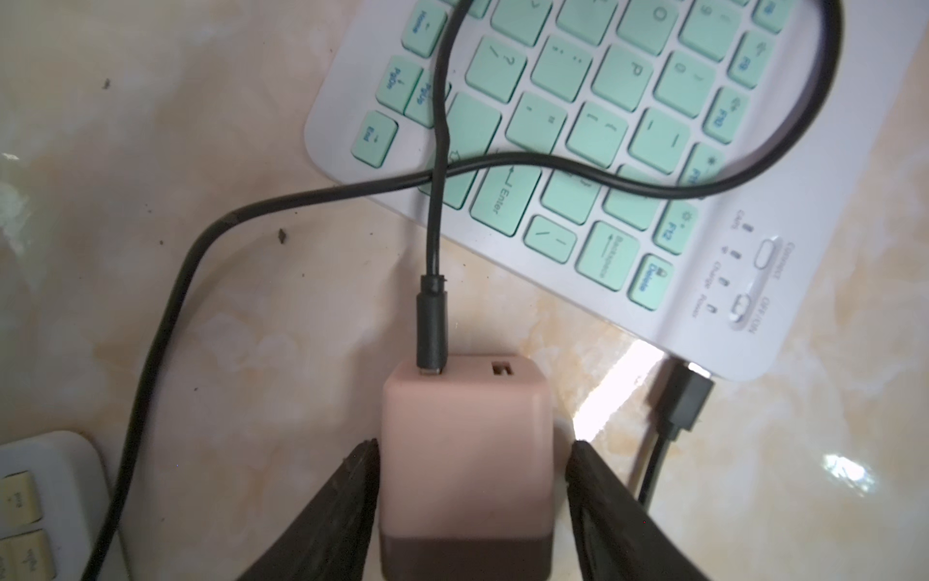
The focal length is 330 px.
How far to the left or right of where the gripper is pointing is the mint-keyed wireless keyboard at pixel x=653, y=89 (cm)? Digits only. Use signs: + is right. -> +5.5
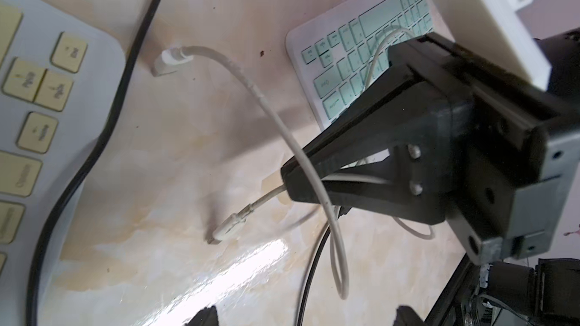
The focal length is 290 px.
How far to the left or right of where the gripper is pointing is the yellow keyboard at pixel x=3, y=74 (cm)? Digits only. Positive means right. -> -11.2
